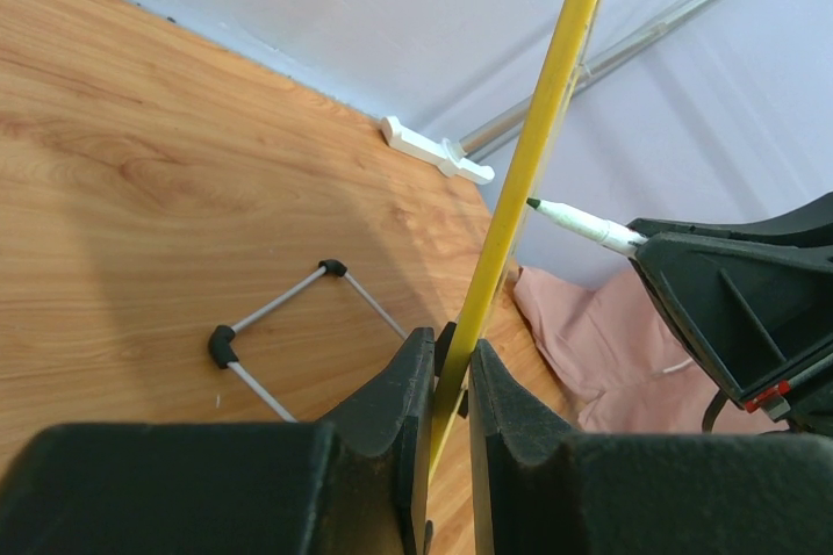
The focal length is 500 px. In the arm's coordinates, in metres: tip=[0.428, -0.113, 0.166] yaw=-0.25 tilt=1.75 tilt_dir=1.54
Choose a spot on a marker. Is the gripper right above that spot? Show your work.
Marker: at (610, 235)
Going straight down, the gripper lands at: (162, 521)
Error right in the picture: about 0.030 m
Error up in the picture: about 0.052 m
Picture right, in the arm's axes = (cos(yaw), sin(yaw)) = (cos(-0.25), sin(-0.25)) = (0.969, -0.247)
Picture up, in the arm's axes = (-sin(yaw), cos(yaw)) = (0.247, 0.969)
Move = error right * picture right + error up * picture up = 0.030 * (0.969, -0.247) + 0.052 * (0.247, 0.969) = (0.042, 0.043) m
Target = tip + move = (0.428, -0.113) + (0.042, 0.043) = (0.470, -0.070) m
Length of the move = sqrt(0.042^2 + 0.043^2) = 0.060 m
Lined up (within 0.02 m)? 0.060 >= 0.02, so no
